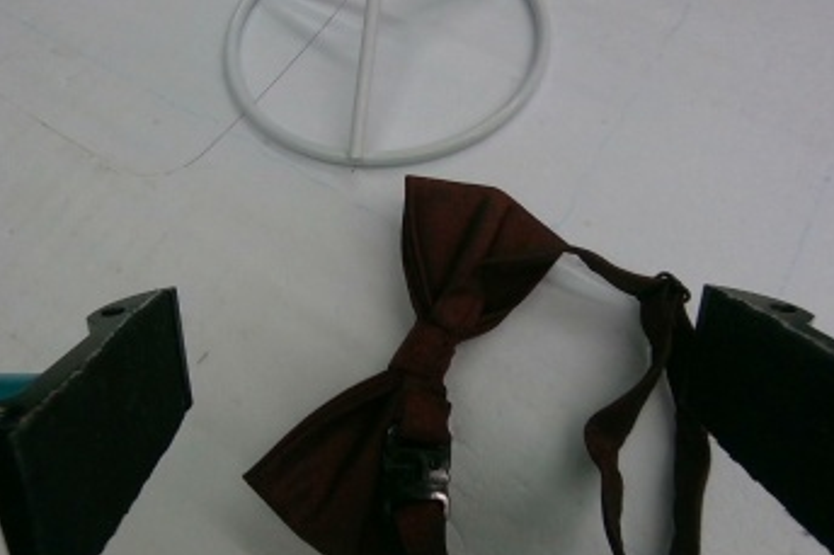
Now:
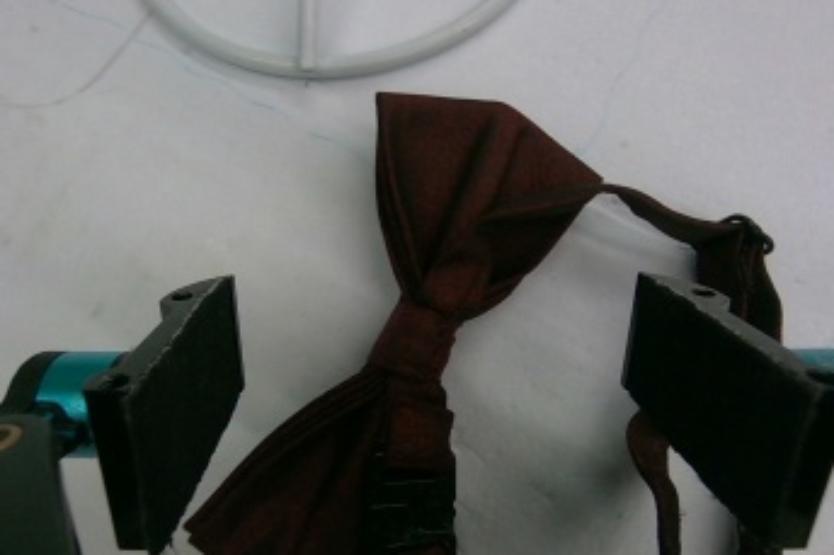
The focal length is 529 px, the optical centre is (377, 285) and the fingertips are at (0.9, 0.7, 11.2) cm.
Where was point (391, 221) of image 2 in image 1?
[412, 265]
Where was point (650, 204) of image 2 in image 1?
[601, 262]
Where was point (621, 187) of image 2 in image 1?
[581, 249]
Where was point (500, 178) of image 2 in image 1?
[492, 239]
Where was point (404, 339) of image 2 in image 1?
[416, 346]
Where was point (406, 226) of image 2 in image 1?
[422, 269]
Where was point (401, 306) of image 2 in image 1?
[416, 326]
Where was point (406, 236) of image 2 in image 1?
[422, 275]
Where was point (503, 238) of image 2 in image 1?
[493, 284]
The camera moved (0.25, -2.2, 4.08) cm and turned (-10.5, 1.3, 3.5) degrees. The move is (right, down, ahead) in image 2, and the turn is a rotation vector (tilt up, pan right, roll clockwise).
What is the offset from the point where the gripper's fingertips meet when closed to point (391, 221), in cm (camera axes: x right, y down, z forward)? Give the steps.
Same point in image 1: (412, 265)
Lens distortion: small
With the camera's turn undone = (412, 265) rotated by (10.5, -1.3, -3.5) degrees = (396, 164)
Disparity in y = 164 - 221 = -57 px
Pixels from centre = 164 - 285 = -121 px
Depth = (focal length * move down - pixels from centre * move ahead) / disparity = (529 * (-2.2) - (-121) * 4.08) / (-57) = (-1163.8 - (-493.68)) / (-57) = -670.12 / (-57) = 11.8 cm
Right of the camera = (x - centre x) * depth / focal length = (391 - 377) * 11.8 / 529 = 0.3 cm
Down from the camera = (y - centre y) * depth / focal length = (221 - 285) * 11.8 / 529 = -1.4 cm
Offset = (right, down, depth) - fingertips = (0.3, -1.4, 11.8) - (0.9, 0.7, 11.2) = (-0.6, -2.1, 0.6) cm
Between the fingers? no
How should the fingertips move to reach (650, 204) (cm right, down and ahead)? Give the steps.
Same point in image 1: (601, 262)
Lens distortion: small
With the camera's turn undone = (601, 262) rotated by (10.5, -1.3, -3.5) degrees = (588, 150)
Disparity in x = 588 - 650 = -62 px
Pixels from centre = 588 - 377 = 211 px
Depth = (focal length * move right - pixels from centre * move ahead) / disparity = (529 * 0.25 - 211 * 4.08) / (-62) = (132.25 - 860.88) / (-62) = -728.63 / (-62) = 11.8 cm
Right of the camera = (x - centre x) * depth / focal length = (650 - 377) * 11.8 / 529 = 6.1 cm
Down from the camera = (y - centre y) * depth / focal length = (204 - 285) * 11.8 / 529 = -1.8 cm
Offset = (right, down, depth) - fingertips = (6.1, -1.8, 11.8) - (0.9, 0.7, 11.2) = (5.2, -2.5, 0.6) cm
Between the fingers? no
